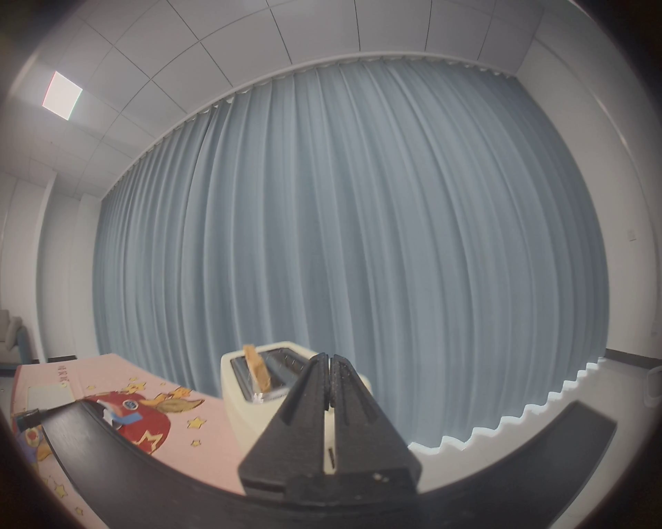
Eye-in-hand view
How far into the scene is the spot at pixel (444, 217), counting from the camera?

approx. 75.0 cm

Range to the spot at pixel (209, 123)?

approx. 117.9 cm

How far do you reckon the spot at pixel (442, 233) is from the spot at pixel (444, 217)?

approx. 8.1 cm

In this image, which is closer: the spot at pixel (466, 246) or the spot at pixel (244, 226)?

the spot at pixel (466, 246)

